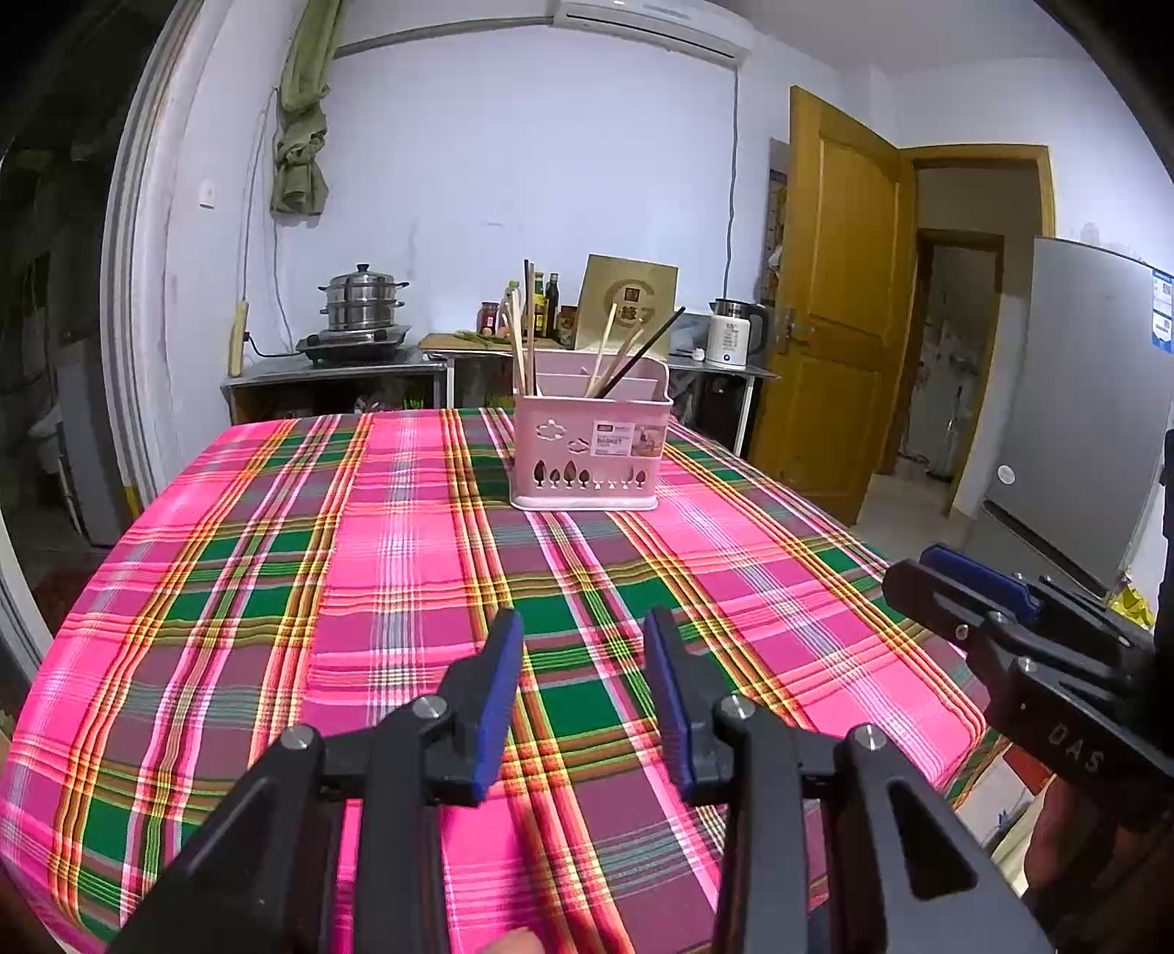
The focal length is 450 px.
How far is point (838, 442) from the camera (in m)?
1.774
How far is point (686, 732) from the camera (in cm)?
7.4
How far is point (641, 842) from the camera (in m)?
0.154
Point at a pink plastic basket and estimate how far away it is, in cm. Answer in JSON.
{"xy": [580, 452], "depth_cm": 41.1}
